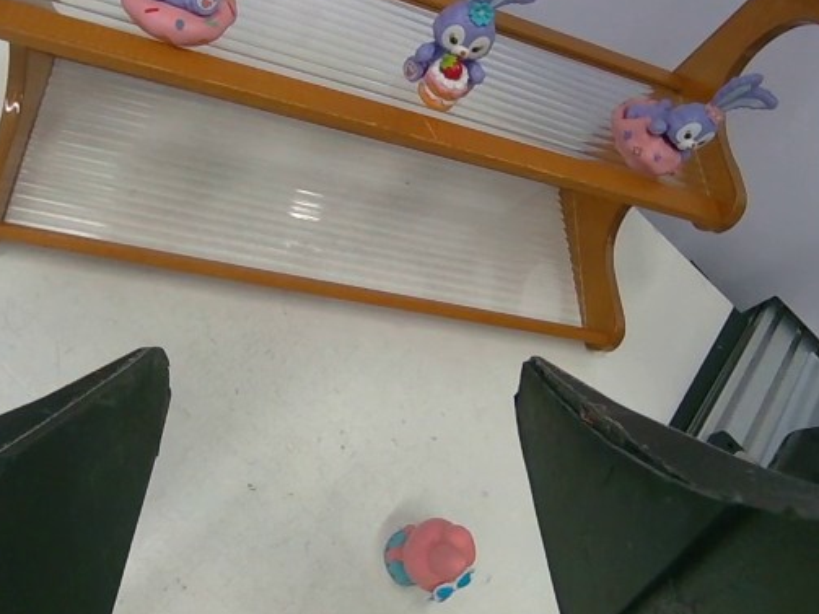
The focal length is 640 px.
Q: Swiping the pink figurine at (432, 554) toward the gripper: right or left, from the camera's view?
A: Left
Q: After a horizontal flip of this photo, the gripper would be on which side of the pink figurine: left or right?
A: Right
